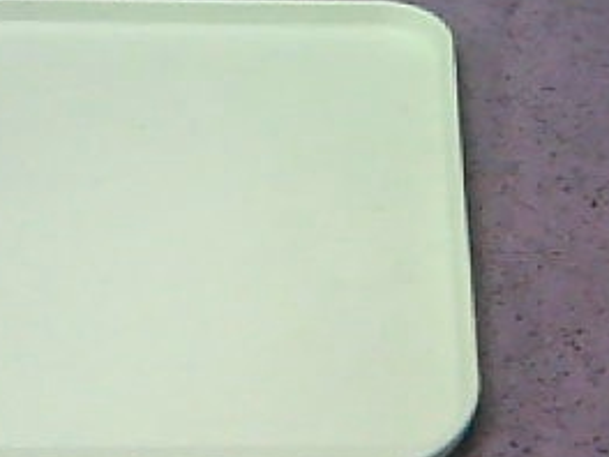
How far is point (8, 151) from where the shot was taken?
456mm

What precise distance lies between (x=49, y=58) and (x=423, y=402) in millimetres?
249

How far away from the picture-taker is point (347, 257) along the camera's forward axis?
401 mm

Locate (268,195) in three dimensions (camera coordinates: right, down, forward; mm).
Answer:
(-13, -13, 429)

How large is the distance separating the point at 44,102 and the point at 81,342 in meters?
0.141

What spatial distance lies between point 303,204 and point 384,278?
0.051m

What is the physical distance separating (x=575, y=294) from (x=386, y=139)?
108mm

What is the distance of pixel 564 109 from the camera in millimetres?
466

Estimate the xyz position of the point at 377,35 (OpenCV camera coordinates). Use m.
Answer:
(0.033, -0.087, 0.511)

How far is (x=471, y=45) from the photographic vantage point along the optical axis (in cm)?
50.8

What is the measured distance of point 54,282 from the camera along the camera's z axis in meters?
0.399

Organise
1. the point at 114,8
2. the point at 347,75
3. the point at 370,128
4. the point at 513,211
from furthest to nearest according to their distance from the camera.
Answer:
the point at 114,8
the point at 347,75
the point at 370,128
the point at 513,211

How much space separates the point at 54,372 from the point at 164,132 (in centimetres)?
12.8

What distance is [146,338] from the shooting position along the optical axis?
37.7 cm

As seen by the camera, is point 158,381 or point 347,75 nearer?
point 158,381

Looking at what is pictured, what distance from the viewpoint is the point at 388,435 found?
34.0 cm

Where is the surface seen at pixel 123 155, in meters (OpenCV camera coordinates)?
(-0.070, -0.028, 0.451)

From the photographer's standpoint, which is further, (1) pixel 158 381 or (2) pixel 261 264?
(2) pixel 261 264

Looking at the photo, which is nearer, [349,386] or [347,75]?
[349,386]

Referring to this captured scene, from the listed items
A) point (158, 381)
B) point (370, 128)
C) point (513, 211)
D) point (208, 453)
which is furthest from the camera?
point (370, 128)

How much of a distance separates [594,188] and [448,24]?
13.1 centimetres

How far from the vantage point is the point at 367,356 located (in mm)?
365

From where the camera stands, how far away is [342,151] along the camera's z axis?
448 millimetres
